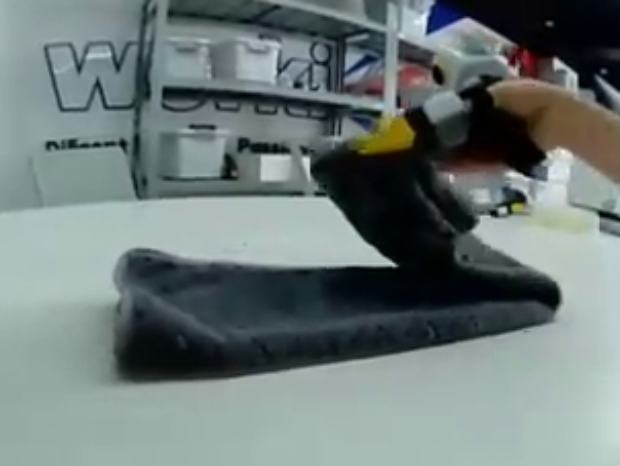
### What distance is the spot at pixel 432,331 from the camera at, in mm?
Roughly 325 millimetres.

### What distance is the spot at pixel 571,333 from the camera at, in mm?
Roughly 387 millimetres.

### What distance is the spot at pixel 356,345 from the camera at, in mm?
Roughly 295 millimetres.

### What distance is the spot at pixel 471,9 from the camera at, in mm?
Roughly 4286 millimetres.

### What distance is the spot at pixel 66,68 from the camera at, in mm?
Roughly 2455 millimetres.

